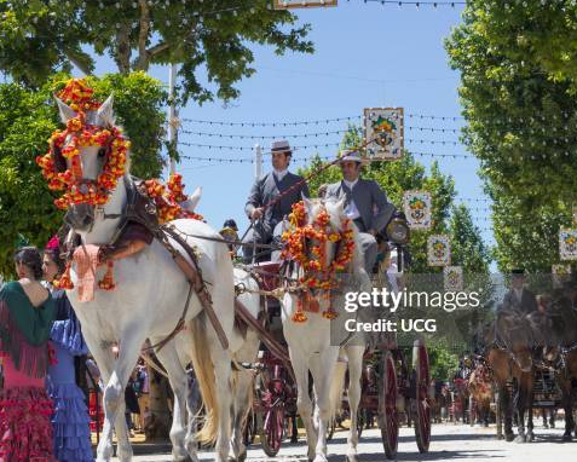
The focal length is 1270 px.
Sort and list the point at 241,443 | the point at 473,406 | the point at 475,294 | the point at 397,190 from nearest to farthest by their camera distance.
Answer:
the point at 241,443 < the point at 475,294 < the point at 473,406 < the point at 397,190

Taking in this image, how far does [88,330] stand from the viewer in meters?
10.4

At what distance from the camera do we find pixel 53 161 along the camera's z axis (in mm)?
10091

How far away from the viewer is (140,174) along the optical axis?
23.0 metres

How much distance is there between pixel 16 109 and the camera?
21337mm

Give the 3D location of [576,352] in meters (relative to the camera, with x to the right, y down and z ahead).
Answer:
(4.73, 2.00, 21.04)

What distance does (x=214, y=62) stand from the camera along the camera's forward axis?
26313mm

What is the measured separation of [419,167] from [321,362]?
163 feet

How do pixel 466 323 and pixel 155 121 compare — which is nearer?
pixel 155 121

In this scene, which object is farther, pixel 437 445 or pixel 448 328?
pixel 448 328

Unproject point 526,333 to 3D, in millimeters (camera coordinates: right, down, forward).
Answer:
(3727, 1598, 20011)

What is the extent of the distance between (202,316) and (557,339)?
1072 cm

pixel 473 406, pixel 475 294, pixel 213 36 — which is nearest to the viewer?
pixel 475 294

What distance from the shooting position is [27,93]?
71.4ft

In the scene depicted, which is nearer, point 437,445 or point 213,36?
point 437,445

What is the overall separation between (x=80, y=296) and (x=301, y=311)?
2.92 m

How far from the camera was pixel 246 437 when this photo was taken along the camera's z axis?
1676 cm

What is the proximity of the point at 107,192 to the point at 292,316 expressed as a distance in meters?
3.10

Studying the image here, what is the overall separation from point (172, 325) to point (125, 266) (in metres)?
1.03

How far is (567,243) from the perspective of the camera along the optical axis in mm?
42859

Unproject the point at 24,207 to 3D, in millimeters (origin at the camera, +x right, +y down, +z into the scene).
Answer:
(-4254, -380, 20449)

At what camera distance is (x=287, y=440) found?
23.2 metres

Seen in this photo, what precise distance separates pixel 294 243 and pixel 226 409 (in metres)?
1.75
